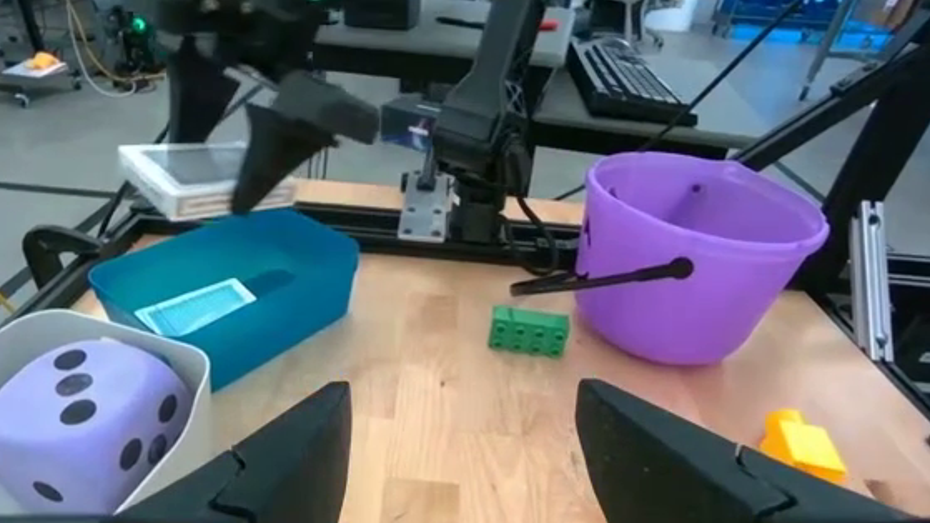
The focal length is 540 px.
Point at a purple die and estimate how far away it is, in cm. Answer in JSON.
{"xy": [80, 425], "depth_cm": 27.0}
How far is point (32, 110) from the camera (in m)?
3.513
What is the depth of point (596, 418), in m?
0.096
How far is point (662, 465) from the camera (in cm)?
7.5
